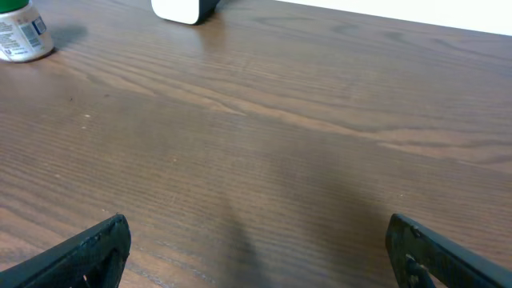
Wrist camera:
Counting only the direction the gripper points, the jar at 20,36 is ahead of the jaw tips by 275 mm.
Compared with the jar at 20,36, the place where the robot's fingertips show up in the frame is lower.
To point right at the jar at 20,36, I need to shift 294 mm to the left and 59 mm up.
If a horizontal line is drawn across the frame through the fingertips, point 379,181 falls above it.
